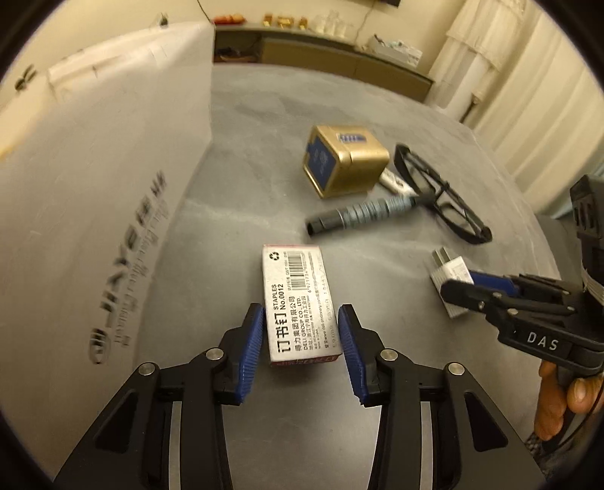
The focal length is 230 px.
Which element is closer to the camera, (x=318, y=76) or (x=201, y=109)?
(x=201, y=109)

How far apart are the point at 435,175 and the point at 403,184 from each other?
4.5 centimetres

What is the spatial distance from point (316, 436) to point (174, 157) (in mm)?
191

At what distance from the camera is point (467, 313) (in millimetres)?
165

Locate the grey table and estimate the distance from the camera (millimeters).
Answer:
(246, 157), 201 millimeters

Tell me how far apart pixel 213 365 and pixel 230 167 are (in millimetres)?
169

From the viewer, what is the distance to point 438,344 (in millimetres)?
146

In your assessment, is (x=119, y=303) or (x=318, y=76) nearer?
(x=119, y=303)

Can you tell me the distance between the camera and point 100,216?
64 mm

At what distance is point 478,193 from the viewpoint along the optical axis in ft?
0.91

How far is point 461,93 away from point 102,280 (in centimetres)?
200.2

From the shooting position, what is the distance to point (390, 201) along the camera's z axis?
18.2cm

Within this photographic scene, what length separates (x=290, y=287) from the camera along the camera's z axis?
127 mm

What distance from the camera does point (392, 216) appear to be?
199 millimetres

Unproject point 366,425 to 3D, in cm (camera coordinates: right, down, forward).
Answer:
(4.2, 10.9, 11.0)

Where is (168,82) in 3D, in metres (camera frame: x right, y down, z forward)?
(-0.068, -0.088, 0.083)

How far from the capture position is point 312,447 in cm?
9.9

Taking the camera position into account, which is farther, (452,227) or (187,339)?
(452,227)
